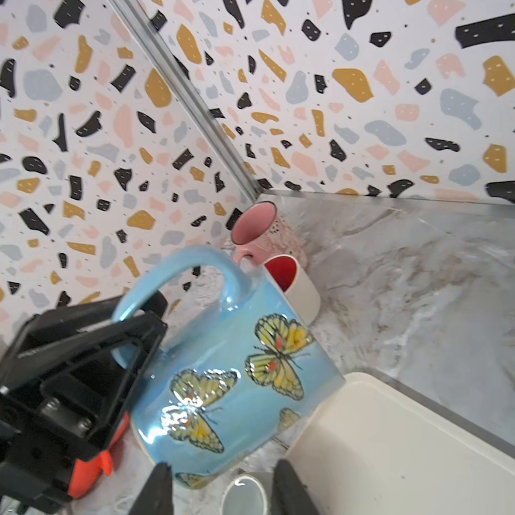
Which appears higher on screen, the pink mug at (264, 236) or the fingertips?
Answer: the pink mug at (264, 236)
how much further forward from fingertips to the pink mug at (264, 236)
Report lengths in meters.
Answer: 0.42 meters
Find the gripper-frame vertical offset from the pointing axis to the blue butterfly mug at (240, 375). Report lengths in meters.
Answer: 0.03 meters down
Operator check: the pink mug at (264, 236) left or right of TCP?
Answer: right
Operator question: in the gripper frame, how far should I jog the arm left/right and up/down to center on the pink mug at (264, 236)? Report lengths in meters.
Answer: 0.06 meters right, 0.08 meters down
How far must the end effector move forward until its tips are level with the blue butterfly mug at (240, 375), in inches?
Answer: 3 inches
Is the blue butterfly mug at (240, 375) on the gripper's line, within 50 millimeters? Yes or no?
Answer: yes
